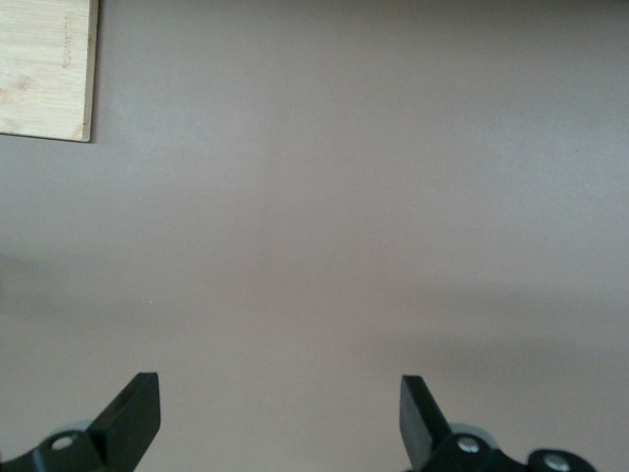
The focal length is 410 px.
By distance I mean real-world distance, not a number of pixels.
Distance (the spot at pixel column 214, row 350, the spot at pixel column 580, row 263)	483 mm.
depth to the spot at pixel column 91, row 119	524 mm.
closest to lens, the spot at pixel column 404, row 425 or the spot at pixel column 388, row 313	The spot at pixel column 404, row 425.
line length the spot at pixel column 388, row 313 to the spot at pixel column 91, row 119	458 mm.
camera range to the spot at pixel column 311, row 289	532 mm.
